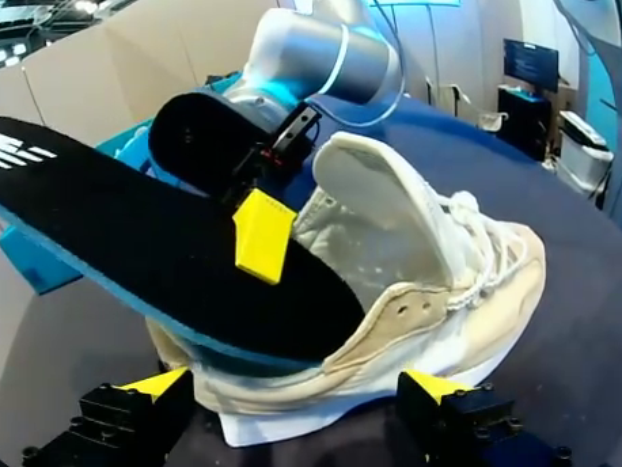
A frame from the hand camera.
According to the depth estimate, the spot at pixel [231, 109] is 178 mm from the camera.
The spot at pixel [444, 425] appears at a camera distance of 66 mm.
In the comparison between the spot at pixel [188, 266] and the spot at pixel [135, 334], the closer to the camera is the spot at pixel [188, 266].
